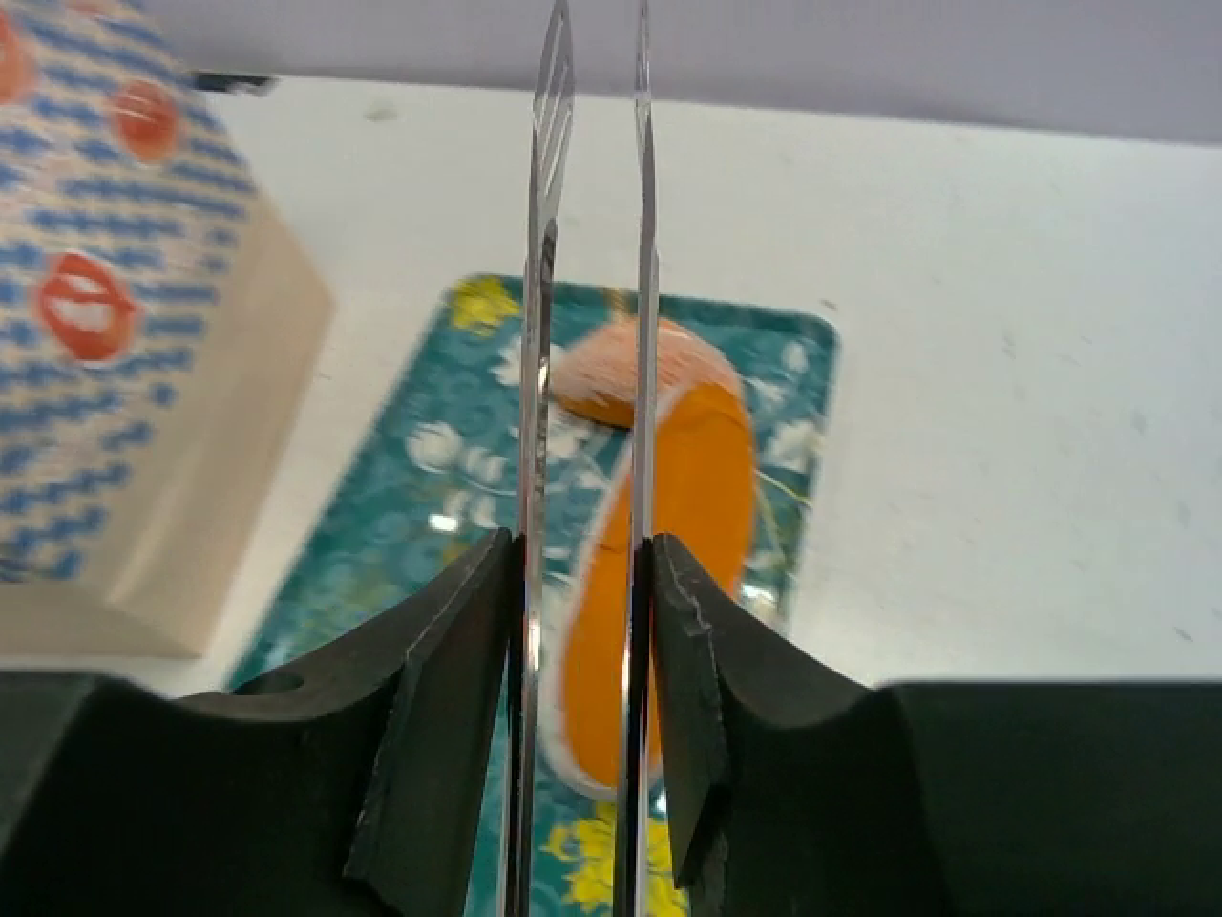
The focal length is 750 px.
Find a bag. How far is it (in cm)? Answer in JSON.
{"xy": [163, 306], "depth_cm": 37.6}
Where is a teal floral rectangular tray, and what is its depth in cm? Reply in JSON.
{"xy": [430, 482], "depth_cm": 44.8}
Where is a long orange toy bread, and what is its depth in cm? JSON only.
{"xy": [707, 444], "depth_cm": 37.2}
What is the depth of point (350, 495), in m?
0.45
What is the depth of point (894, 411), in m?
0.44
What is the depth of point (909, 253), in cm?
51.1
